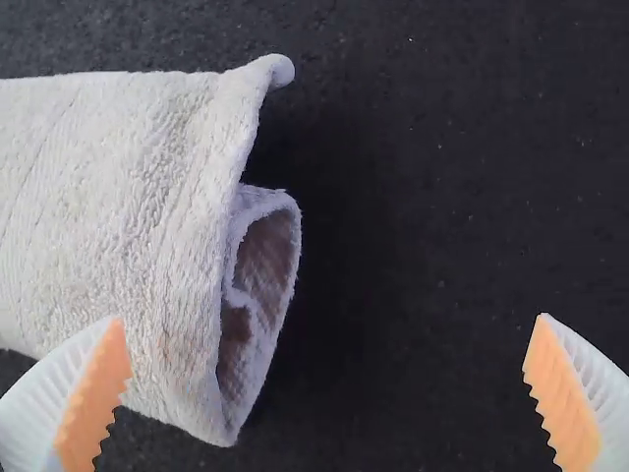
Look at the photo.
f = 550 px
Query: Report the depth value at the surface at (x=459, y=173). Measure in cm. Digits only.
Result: 15.5
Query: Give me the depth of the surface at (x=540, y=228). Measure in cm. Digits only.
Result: 14.9
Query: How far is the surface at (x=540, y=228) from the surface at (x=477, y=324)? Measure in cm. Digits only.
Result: 3.4
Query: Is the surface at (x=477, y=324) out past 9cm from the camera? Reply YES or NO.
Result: YES
